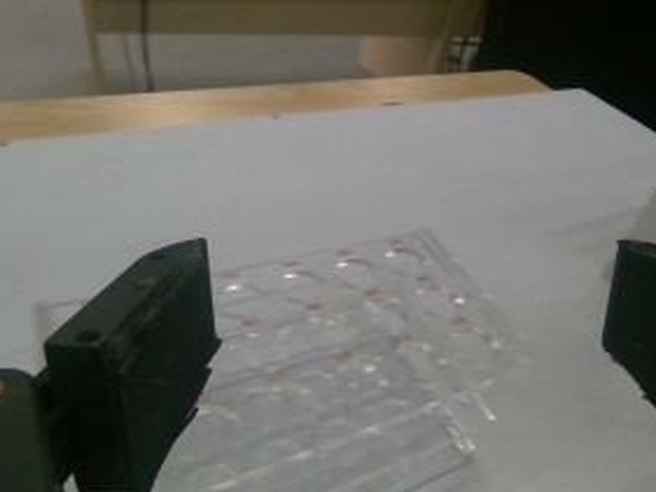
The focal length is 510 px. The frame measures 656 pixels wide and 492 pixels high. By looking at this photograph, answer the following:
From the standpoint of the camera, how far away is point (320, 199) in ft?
1.183

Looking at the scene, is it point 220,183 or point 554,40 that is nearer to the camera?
point 220,183

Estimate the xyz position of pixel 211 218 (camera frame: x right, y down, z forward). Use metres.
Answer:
(-0.074, -0.018, 0.331)

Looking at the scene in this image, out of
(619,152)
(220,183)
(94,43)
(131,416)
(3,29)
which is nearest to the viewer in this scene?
(131,416)

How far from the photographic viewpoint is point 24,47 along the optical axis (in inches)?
83.20

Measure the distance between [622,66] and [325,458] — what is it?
1185 mm

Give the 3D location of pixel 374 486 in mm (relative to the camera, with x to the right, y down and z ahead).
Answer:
(20, 101, 209)

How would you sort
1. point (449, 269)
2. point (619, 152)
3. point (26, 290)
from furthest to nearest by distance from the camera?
point (619, 152) > point (26, 290) > point (449, 269)

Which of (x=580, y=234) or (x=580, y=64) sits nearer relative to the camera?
(x=580, y=234)

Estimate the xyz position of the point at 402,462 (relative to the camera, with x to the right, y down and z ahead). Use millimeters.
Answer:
(33, 95, 217)

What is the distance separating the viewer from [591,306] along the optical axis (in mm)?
310

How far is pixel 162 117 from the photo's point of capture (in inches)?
17.97

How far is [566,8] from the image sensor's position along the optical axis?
120.8cm

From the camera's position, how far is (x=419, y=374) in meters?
0.174

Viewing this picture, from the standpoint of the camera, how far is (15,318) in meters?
0.253

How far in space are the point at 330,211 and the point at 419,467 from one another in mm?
185

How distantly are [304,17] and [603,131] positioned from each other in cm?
128.9

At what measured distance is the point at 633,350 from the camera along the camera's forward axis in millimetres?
89

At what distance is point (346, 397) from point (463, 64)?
1908 millimetres

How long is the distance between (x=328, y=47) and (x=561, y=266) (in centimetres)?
237.4

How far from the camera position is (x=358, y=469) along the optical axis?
0.211 meters

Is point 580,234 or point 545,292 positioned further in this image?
point 580,234

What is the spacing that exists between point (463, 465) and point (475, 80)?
525 mm
